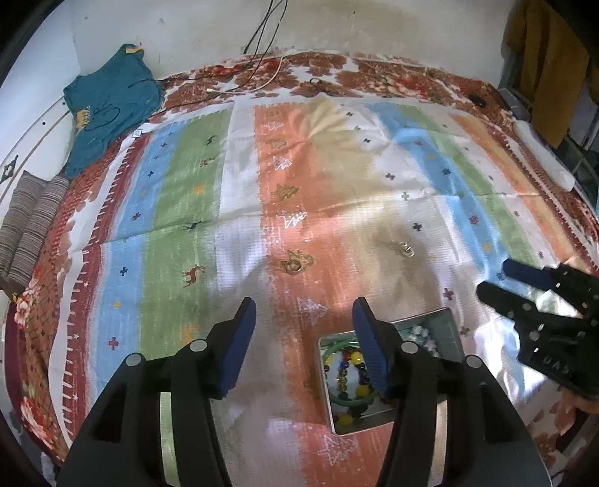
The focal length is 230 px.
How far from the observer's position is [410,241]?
12.38 inches

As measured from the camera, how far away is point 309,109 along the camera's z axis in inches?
19.98

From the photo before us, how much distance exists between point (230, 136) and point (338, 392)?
501 millimetres

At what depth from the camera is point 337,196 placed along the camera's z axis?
35.2cm

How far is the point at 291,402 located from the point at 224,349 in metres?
0.174

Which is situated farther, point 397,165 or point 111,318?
point 397,165

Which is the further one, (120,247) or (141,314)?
(120,247)

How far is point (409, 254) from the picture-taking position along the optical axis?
303 mm

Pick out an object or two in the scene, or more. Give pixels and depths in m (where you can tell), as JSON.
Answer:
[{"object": "metal tin", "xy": [451, 326], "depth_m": 0.188}, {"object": "striped bedspread", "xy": [240, 210], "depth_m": 0.335}, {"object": "green bangle", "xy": [346, 403]}, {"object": "ring", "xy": [294, 267]}]

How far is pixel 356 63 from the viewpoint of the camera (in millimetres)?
666

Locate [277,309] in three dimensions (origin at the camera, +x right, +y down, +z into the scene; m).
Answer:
(-0.030, 0.072, 0.257)

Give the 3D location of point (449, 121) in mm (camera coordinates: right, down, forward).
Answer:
(480, -411, 560)

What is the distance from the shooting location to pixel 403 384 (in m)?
0.061

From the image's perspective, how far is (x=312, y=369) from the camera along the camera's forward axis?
222 millimetres

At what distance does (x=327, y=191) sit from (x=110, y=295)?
38.3cm

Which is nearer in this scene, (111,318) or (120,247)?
(111,318)

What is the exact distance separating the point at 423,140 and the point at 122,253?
0.676 metres

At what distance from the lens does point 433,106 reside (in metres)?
0.612
